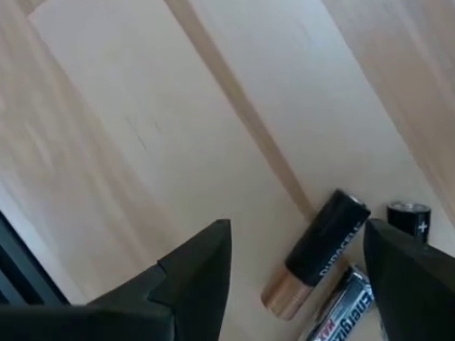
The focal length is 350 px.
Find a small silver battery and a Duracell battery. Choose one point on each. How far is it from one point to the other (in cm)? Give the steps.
Small silver battery: pixel (346, 307), depth: about 12.4 cm
Duracell battery: pixel (343, 215), depth: about 11.7 cm
Offset across the image: about 3.4 cm
Depth offset = 12.4 - 11.7 = 0.7 cm
Straight-line distance = sqrt(offset across the image^2 + depth offset^2) = sqrt(3.4^2 + 0.7^2) = 3.5 cm
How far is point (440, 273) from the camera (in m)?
0.07
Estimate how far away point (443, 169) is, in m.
0.12
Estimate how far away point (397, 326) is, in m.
0.09
